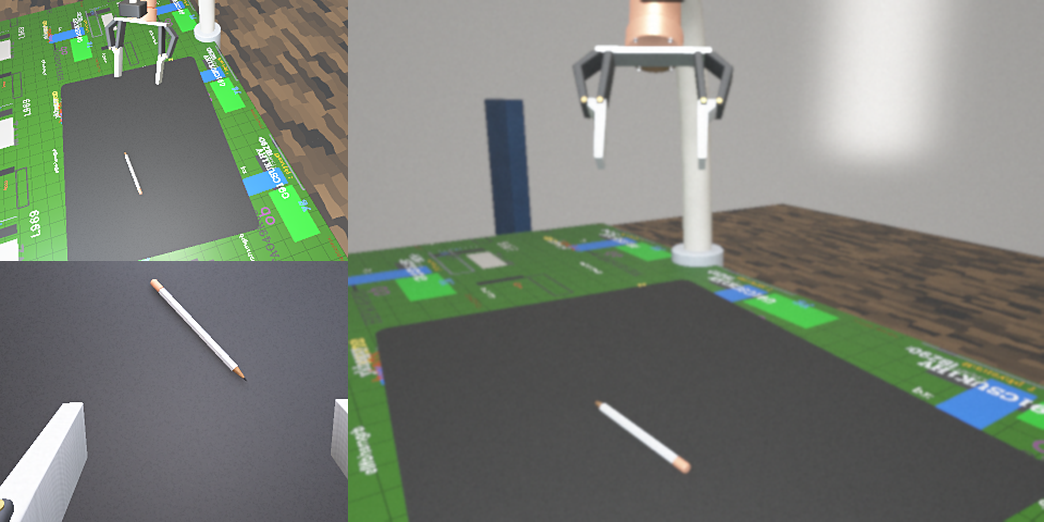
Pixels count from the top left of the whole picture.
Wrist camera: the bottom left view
Looking through the camera, the pencil is about 38 cm away.
